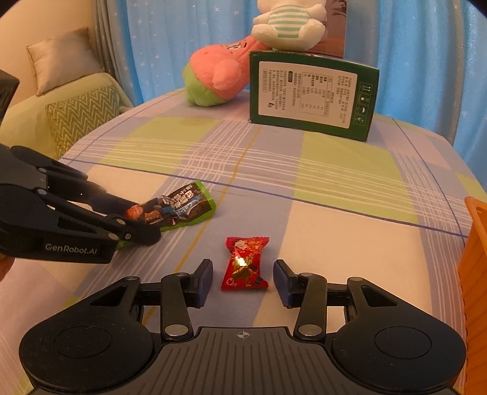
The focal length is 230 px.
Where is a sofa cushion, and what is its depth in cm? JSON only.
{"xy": [82, 112], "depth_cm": 81.2}
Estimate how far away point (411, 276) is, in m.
0.152
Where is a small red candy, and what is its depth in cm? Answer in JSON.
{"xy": [245, 261], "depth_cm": 14.7}
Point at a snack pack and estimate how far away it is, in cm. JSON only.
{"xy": [182, 207], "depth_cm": 20.0}
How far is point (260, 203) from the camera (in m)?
0.223
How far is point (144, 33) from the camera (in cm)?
80.6
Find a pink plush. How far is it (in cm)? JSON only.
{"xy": [219, 76], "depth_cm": 35.3}
